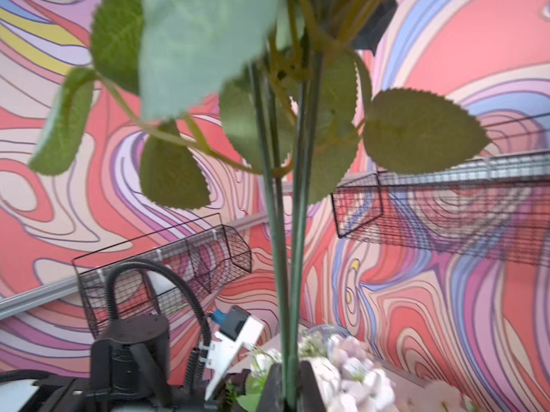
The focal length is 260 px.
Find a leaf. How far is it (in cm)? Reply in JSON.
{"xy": [48, 166], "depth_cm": 7.7}
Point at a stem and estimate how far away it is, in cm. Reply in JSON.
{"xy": [442, 403], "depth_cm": 54.7}
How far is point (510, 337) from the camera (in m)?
0.473
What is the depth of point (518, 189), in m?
0.413
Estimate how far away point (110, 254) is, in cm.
63.3
